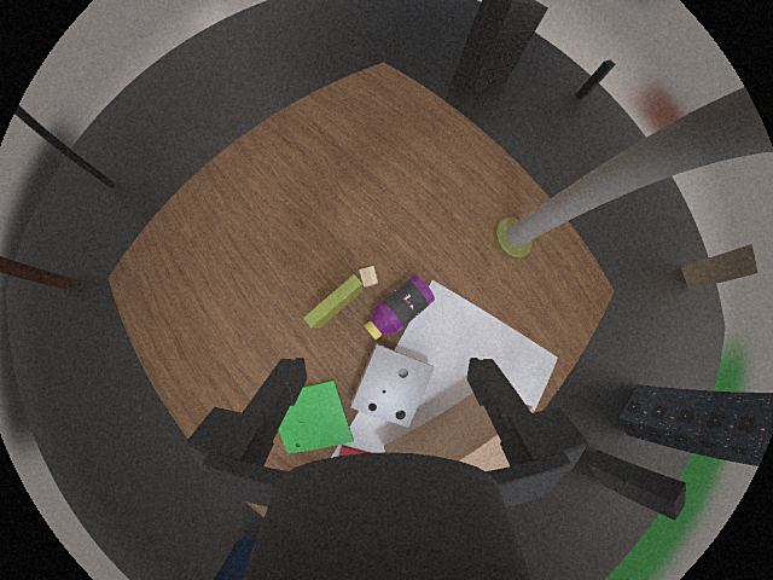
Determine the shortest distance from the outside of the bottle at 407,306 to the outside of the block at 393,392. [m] about 0.007 metres
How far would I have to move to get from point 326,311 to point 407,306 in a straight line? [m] about 0.125 metres
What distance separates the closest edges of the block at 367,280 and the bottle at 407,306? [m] about 0.031 metres
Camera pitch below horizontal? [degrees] about 80 degrees
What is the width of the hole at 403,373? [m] about 0.016 metres
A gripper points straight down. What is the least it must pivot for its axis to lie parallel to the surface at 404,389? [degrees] about 90 degrees
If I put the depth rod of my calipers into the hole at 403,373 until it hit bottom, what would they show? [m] about 0.012 metres
